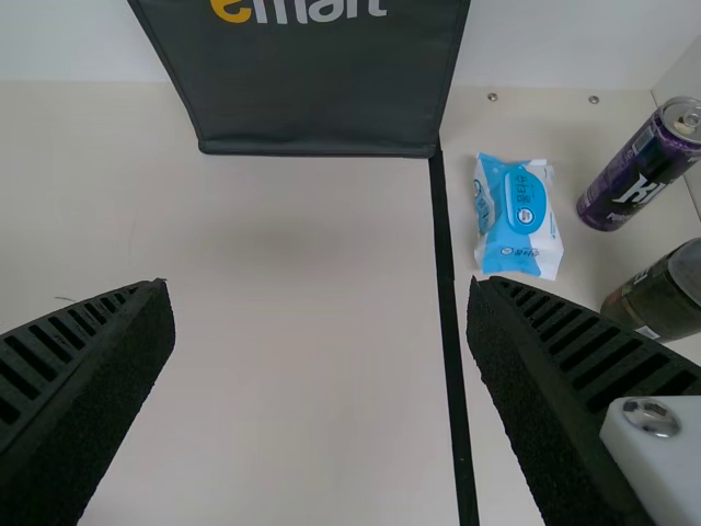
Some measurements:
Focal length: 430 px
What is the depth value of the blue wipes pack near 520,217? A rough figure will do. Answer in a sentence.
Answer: The blue wipes pack near 520,217 is at a depth of 442 millimeters.
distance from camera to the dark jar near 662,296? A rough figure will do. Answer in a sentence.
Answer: By my estimate, the dark jar near 662,296 is 366 millimeters from the camera.
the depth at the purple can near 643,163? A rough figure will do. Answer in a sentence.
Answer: From where the picture was taken, the purple can near 643,163 is about 406 millimeters away.
